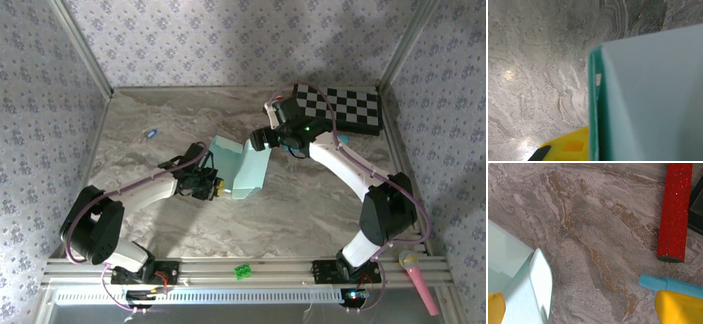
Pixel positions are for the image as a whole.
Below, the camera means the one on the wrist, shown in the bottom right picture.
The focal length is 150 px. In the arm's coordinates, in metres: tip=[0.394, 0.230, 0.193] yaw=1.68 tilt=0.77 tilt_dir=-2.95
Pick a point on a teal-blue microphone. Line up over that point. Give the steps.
Teal-blue microphone: at (665, 283)
Where the gripper would land: (587, 294)
Offset right in the image ~ 0.117 m
Offset up in the image ~ 0.014 m
Image right, in the arm's axes = (cos(yaw), sin(yaw)) = (cos(1.68), sin(1.68)) = (-0.109, 0.994)
Image up, in the arm's axes = (-sin(yaw), cos(yaw)) = (-0.994, -0.109)
Move = offset right * image right + offset up * image up = 0.117 * (-0.109, 0.994) + 0.014 * (-0.994, -0.109) = (-0.027, 0.115) m
New position = tip + move = (0.394, 0.230) + (-0.027, 0.115) = (0.367, 0.345) m
Distance to move = sqrt((-0.027)**2 + 0.115**2) = 0.118 m
Lined up before the move (within 0.02 m)? 0.118 >= 0.02, so no
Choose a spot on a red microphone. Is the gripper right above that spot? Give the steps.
Red microphone: at (675, 206)
Where the gripper would land: (587, 294)
Offset right in the image ~ 0.149 m
Offset up in the image ~ 0.135 m
Image right, in the arm's axes = (cos(yaw), sin(yaw)) = (cos(1.68), sin(1.68)) = (-0.109, 0.994)
Image up, in the arm's axes = (-sin(yaw), cos(yaw)) = (-0.994, -0.109)
Move = offset right * image right + offset up * image up = 0.149 * (-0.109, 0.994) + 0.135 * (-0.994, -0.109) = (-0.150, 0.133) m
New position = tip + move = (0.394, 0.230) + (-0.150, 0.133) = (0.244, 0.363) m
Distance to move = sqrt((-0.150)**2 + 0.133**2) = 0.200 m
Lined up (within 0.02 m)? 0.200 >= 0.02, so no
